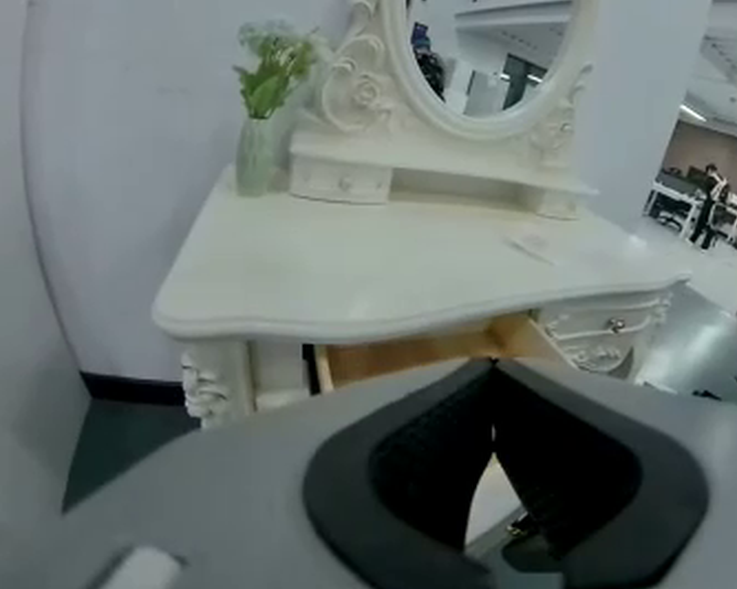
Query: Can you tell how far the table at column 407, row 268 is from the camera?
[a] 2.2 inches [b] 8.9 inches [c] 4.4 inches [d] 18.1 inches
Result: d
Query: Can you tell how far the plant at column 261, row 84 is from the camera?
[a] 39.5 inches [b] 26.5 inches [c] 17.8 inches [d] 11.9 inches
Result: c
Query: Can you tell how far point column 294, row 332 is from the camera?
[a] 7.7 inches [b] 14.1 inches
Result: b
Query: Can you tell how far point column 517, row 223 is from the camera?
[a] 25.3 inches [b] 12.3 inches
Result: a
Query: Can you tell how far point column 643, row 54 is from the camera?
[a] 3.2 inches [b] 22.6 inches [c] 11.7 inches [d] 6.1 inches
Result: b
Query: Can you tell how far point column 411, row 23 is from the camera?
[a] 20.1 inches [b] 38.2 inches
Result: a
